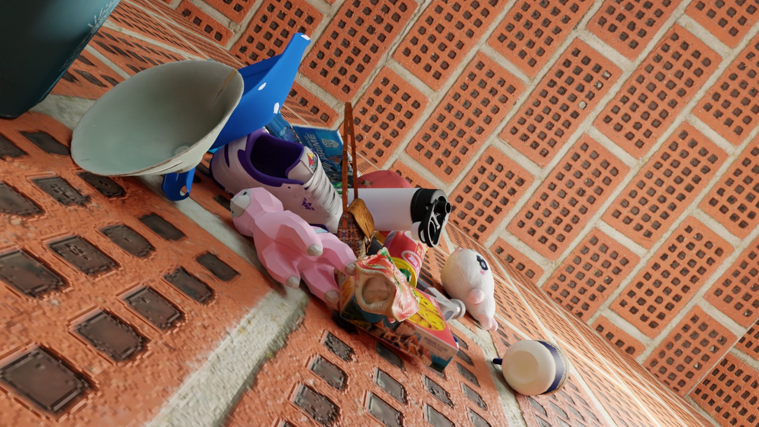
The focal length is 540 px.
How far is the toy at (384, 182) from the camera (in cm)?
100.0
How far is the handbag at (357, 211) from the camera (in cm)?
67.5
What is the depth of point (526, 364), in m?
0.793
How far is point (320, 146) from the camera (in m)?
0.972
